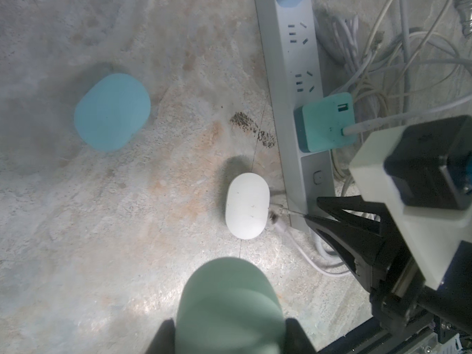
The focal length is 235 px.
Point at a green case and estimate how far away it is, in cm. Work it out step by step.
Position in the image: (228, 346)
Edges: (175, 327), (285, 329)
Apparent size = √((285 − 175)² + (329 − 327)²) = 110 px
True size ≈ 3.9 cm
Distance from the camera = focal length × true size ÷ apparent size = 235 × 3.9 ÷ 110 = 8.3 cm
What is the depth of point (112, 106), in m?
0.176
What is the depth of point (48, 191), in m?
0.186
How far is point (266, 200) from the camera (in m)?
0.221
